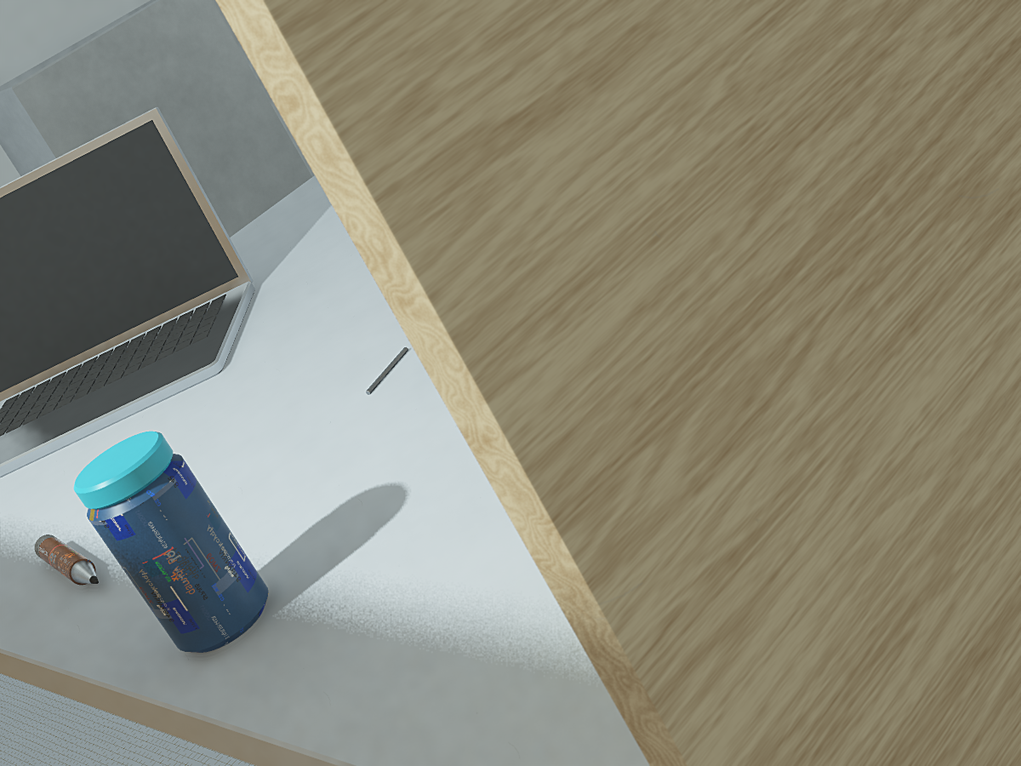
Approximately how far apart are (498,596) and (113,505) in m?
0.229

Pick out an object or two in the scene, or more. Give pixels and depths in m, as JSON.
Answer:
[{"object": "marker", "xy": [65, 560], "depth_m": 1.111}, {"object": "laptop", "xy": [109, 288], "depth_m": 1.582}]

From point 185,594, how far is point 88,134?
2.669 m

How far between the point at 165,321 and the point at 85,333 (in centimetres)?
8.5

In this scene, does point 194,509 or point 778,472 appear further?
point 194,509

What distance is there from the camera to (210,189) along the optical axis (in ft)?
11.710

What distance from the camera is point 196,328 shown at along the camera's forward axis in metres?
1.507

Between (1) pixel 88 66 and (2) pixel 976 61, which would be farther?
(1) pixel 88 66

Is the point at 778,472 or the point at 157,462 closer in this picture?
the point at 778,472

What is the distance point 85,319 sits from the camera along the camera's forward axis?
159.3cm

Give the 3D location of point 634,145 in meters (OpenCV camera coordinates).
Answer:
(0.038, -0.074, 0.484)

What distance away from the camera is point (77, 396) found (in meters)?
1.497

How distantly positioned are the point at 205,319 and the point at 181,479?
64.8 centimetres

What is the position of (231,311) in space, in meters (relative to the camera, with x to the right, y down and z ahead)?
(-0.268, -0.069, 1.505)

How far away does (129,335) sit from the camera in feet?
5.238

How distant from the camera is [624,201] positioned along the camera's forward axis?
1.580 feet

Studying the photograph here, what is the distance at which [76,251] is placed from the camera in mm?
1573

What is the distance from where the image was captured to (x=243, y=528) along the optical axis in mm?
1058
